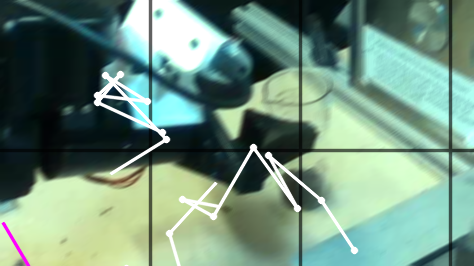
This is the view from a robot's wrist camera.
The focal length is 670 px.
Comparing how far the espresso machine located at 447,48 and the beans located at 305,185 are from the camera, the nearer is the espresso machine.
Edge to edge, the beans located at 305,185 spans 4.0 centimeters.
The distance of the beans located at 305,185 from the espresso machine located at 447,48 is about 32.1 centimeters.
